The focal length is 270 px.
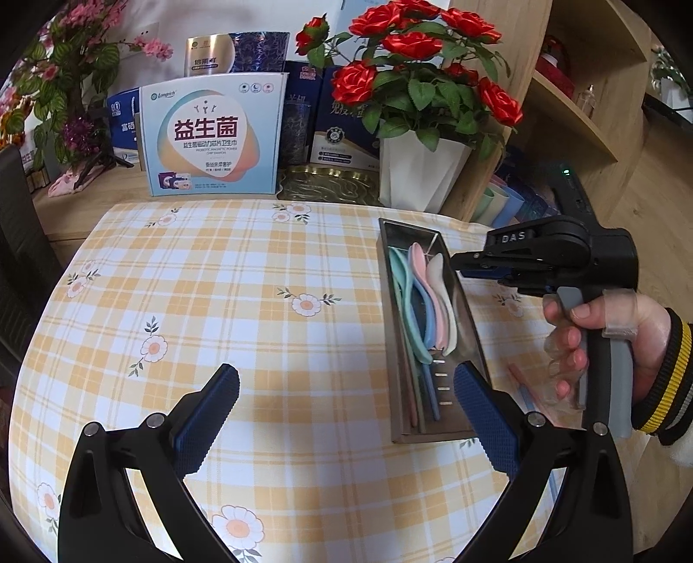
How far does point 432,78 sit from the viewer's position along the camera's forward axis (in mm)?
251

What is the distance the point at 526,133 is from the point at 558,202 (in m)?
0.779

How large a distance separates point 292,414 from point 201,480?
3.86 inches

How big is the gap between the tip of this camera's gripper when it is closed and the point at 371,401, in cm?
11.5

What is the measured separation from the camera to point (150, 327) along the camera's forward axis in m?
0.218

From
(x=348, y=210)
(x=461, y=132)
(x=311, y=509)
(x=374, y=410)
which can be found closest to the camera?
(x=311, y=509)

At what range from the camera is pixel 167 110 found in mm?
305

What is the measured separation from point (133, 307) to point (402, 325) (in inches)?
11.61

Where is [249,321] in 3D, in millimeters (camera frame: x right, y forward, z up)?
(-95, 252, -34)

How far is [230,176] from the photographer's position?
433mm

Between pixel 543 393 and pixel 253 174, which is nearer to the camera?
pixel 543 393

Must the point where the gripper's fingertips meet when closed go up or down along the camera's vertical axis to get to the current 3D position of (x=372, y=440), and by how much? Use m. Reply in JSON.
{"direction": "down", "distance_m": 0.092}

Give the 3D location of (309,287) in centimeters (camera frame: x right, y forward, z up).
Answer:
(-4.0, 30.0, 0.0)

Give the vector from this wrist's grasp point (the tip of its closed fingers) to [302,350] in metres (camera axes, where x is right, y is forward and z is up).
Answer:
(-0.039, 0.113, -0.023)

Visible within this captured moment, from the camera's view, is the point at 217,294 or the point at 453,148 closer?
the point at 217,294

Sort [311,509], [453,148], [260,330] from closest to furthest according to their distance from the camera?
[311,509] < [260,330] < [453,148]

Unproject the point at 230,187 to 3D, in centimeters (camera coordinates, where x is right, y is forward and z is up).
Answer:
(-21.8, 45.0, 19.2)

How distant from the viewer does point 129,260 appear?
26.7 centimetres

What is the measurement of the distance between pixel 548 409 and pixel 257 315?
36.5 cm

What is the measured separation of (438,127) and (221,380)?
399 millimetres

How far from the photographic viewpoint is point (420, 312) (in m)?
0.296

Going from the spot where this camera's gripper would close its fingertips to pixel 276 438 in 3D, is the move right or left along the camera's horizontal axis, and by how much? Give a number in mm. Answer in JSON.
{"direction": "left", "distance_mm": 54}

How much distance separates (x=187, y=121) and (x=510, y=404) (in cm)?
52.9

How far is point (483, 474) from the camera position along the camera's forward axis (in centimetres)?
18.0

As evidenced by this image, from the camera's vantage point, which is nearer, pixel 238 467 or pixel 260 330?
pixel 238 467

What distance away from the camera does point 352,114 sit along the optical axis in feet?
1.750

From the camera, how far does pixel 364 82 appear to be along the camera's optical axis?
273 millimetres
